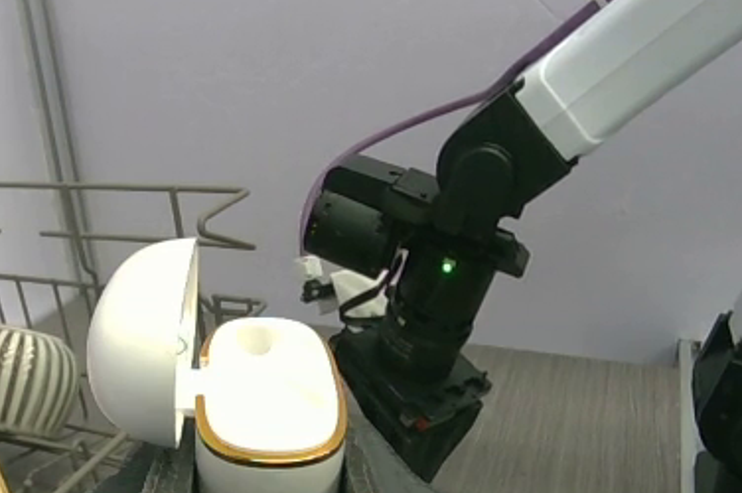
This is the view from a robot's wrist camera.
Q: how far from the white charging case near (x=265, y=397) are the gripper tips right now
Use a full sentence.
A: The Euclidean distance from the gripper fingertips to the white charging case is 1.3 in.
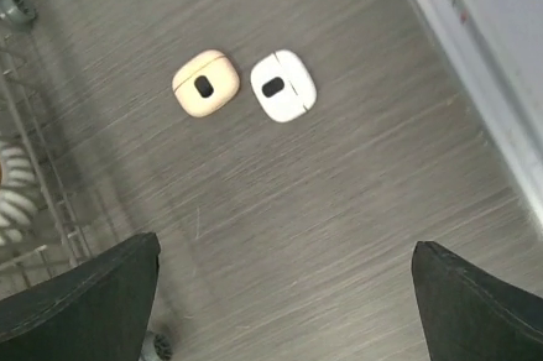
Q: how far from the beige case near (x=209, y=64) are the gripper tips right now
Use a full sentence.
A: The Euclidean distance from the gripper fingertips to the beige case near (x=209, y=64) is 10.8 in.
